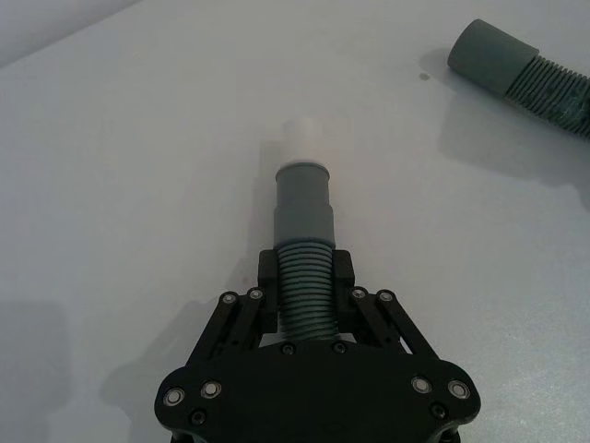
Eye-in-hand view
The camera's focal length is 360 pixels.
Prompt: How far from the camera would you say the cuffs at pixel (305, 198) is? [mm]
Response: around 150mm

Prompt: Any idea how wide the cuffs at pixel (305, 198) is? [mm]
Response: around 22mm

